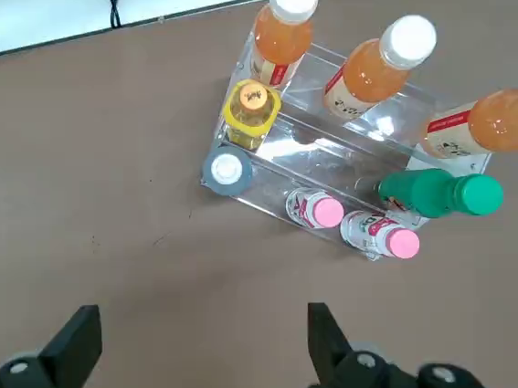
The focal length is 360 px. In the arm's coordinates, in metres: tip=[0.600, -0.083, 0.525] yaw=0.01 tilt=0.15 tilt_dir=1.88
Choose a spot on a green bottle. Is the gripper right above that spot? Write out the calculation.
Green bottle: at (429, 192)
Going straight down, the gripper lands at: (236, 219)
Error right in the image: about 0.246 m
Error up in the image: about 0.049 m
Image right, in the arm's axes = (cos(yaw), sin(yaw)) = (cos(0.01), sin(0.01)) = (1.000, 0.010)
Image up, in the arm's axes = (-sin(yaw), cos(yaw)) = (-0.010, 1.000)
Move = error right * image right + error up * image up = 0.246 * (1.000, 0.010) + 0.049 * (-0.010, 1.000) = (0.246, 0.051) m
New position = tip + move = (0.600, -0.083) + (0.246, 0.051) = (0.846, -0.032) m
Distance to move = sqrt(0.246^2 + 0.051^2) = 0.251 m
Lined up (within 0.02 m)? 0.251 >= 0.02, so no
